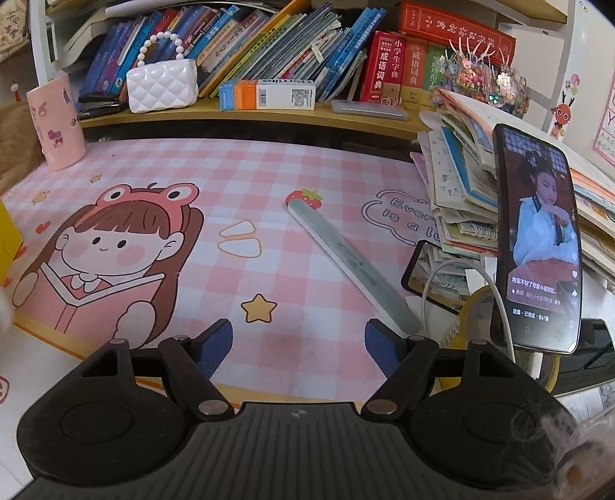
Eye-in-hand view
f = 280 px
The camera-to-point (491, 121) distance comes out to 7.5 inches.
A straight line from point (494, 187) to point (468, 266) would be 3.2 inches long.
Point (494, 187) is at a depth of 7.3 inches.
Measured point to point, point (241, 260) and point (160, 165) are 8.7 inches apart.
